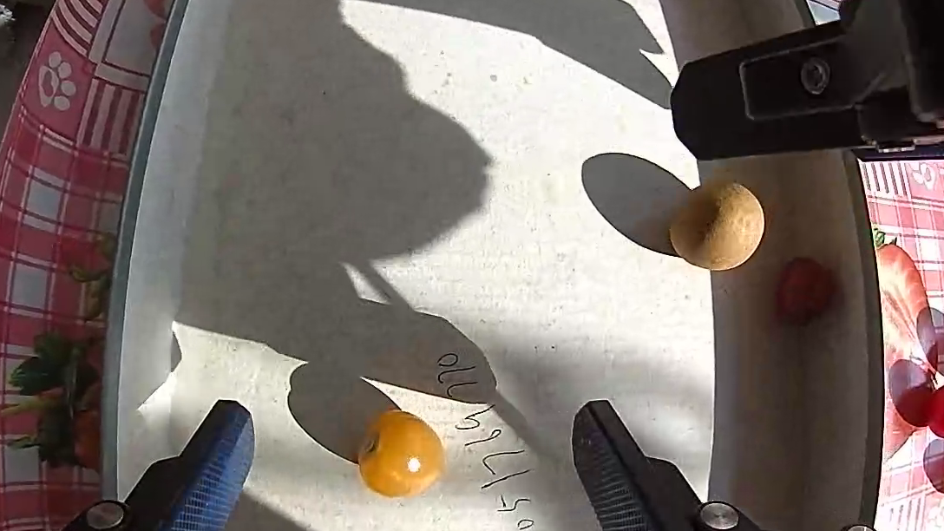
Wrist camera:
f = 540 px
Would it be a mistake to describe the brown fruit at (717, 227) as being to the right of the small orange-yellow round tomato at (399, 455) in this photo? no
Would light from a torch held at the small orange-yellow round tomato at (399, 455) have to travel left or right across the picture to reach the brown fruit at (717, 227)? right
